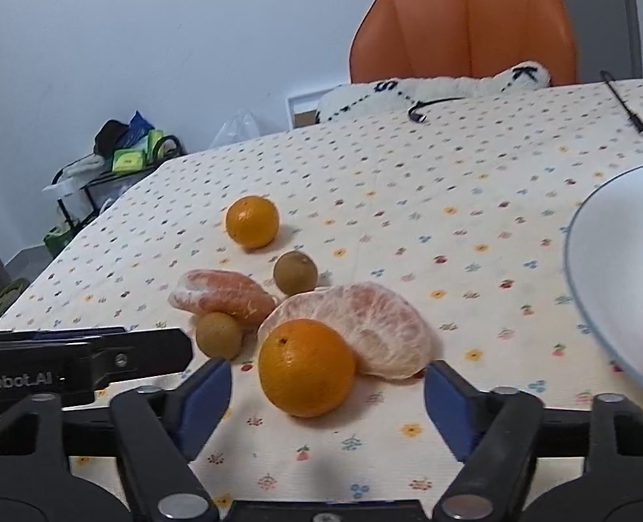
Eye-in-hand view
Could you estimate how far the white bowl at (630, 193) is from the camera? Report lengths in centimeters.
About 21.7 cm
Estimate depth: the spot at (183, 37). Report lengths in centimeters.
About 170.2 cm
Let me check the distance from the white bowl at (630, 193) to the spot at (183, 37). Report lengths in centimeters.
About 184.5 cm
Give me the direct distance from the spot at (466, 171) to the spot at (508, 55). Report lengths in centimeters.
About 59.9 cm
